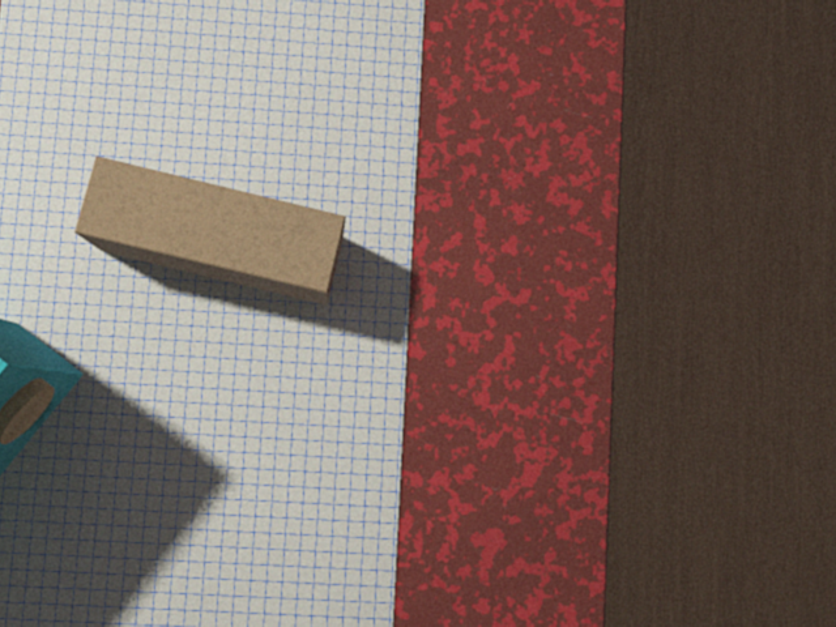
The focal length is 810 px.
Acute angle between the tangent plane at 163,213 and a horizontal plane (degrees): 0
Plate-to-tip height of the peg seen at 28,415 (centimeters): 0.7
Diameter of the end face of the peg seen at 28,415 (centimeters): 3.6
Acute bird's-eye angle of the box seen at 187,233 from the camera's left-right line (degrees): 13
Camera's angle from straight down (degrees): 9
